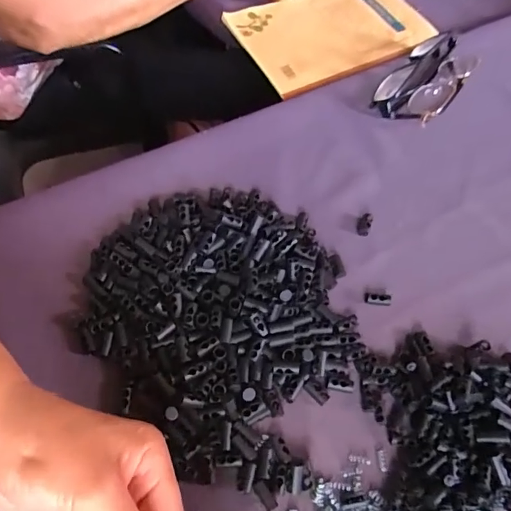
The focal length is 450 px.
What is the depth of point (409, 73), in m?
0.44
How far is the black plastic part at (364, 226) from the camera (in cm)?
37.7
